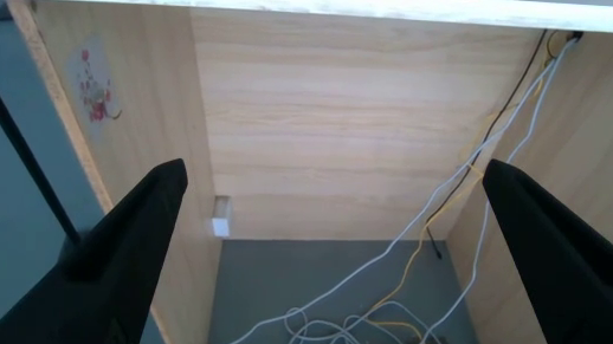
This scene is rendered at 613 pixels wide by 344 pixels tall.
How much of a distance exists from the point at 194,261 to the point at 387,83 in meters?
0.562

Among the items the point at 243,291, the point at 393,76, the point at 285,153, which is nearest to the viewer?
the point at 393,76

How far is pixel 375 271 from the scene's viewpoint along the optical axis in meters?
1.177

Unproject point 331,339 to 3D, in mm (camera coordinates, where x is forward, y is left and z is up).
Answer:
(1037, -68, -446)

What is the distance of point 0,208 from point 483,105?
1.481 metres

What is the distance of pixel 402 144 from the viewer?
98.6cm

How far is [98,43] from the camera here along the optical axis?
1.285 ft

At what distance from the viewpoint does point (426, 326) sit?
1.079m

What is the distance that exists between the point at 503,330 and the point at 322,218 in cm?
54.7

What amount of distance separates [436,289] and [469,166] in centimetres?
38.2

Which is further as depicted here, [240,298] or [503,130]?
[240,298]

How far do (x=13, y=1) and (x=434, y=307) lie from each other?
1.127m

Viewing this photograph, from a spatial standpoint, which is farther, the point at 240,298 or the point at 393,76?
the point at 240,298

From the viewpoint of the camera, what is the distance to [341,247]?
4.011 ft

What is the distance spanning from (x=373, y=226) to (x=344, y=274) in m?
0.169

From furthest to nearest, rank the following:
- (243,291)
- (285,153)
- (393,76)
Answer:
(243,291) > (285,153) > (393,76)

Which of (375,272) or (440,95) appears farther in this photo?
(375,272)

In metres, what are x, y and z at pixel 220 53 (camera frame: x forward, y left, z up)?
(0.800, 0.169, 0.233)

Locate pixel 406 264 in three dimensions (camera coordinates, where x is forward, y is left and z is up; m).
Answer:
(1.198, -0.305, -0.282)

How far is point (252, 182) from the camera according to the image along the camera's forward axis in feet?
3.453

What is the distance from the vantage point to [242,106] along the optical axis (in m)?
0.888

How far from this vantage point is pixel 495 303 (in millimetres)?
1000

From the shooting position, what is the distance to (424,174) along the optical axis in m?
1.061
